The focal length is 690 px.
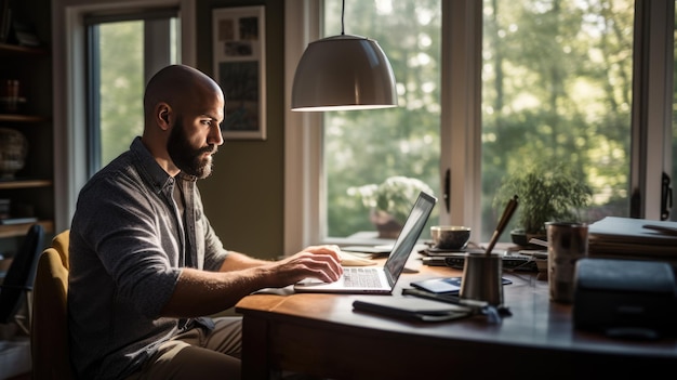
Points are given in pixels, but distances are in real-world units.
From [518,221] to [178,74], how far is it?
5.24ft

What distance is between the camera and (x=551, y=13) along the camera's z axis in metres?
3.08

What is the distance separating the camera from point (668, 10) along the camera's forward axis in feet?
9.41

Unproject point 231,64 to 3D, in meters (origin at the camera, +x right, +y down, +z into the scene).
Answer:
(-0.54, -0.64, 3.48)

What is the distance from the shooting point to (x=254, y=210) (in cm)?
350

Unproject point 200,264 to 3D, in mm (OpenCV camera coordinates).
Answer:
(-437, 237, 2174)

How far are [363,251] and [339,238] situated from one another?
3.31 ft

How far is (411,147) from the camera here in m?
3.32

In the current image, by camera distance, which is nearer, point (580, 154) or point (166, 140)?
point (166, 140)

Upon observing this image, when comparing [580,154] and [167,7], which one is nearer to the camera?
[580,154]

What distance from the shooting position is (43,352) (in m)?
1.80

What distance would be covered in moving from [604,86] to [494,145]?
0.54 metres

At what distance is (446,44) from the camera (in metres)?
3.18

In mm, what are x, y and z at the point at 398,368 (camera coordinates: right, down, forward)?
(118, 350, 1343)

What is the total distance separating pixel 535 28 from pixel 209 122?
1718 millimetres

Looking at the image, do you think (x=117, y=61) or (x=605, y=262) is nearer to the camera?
(x=605, y=262)

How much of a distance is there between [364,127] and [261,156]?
0.54 meters

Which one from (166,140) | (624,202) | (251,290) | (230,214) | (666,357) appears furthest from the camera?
(230,214)

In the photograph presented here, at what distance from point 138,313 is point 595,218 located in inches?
81.7

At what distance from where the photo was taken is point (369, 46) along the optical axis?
2102 mm

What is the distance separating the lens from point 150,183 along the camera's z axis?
196 centimetres

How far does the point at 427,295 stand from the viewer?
1.60 meters

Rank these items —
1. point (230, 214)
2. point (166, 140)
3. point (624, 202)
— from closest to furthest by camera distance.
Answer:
point (166, 140), point (624, 202), point (230, 214)
